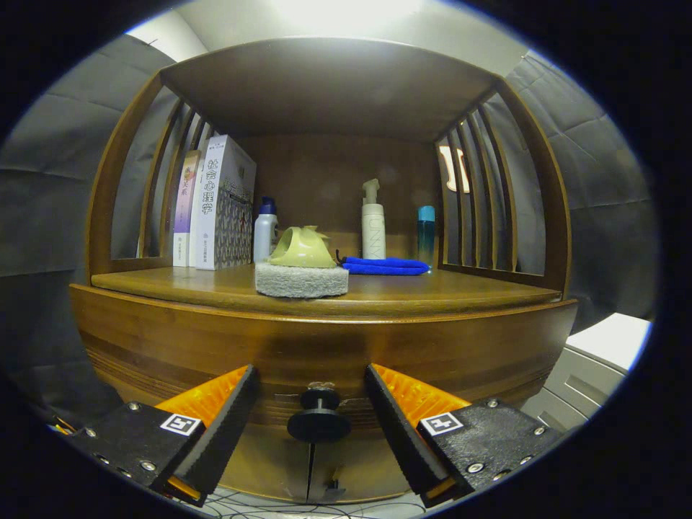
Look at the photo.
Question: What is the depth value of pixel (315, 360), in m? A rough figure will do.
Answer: About 0.14 m

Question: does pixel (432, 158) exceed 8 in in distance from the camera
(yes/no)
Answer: Yes

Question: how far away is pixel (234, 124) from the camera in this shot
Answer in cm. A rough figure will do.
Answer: About 40 cm

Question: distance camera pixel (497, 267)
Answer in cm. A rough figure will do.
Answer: About 32 cm

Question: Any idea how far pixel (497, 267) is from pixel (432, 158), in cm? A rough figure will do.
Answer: About 35 cm

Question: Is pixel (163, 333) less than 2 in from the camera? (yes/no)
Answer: No

